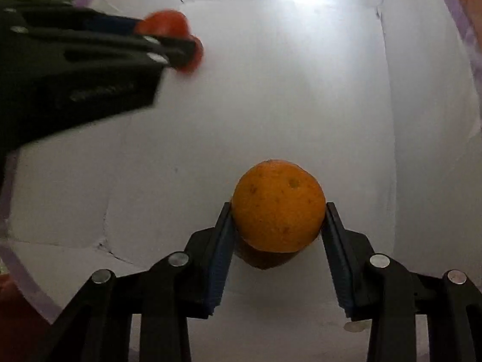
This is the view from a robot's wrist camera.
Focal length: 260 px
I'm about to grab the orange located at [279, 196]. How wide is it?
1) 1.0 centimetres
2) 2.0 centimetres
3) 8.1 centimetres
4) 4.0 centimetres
4)
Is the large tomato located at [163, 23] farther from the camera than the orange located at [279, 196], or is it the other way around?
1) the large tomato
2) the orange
1)
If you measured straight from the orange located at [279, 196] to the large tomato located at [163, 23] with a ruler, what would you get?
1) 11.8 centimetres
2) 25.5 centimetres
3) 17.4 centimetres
1)
